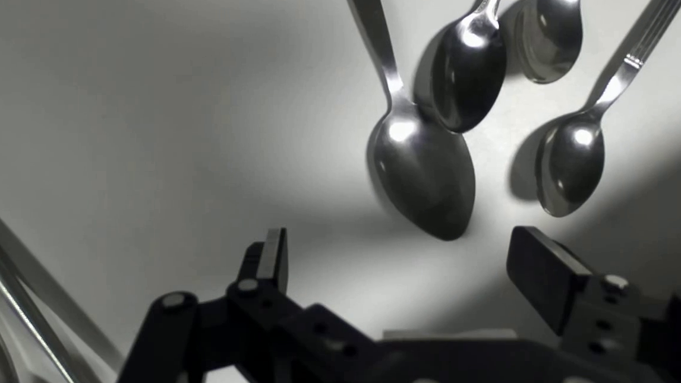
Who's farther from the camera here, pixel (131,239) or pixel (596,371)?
Pixel (131,239).
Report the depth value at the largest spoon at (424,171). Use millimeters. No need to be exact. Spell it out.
One hundred eighty-one millimetres.
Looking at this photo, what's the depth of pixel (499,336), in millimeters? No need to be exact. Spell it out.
Ninety-two millimetres.
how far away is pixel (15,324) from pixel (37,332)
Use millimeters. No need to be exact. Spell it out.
Thirteen millimetres.
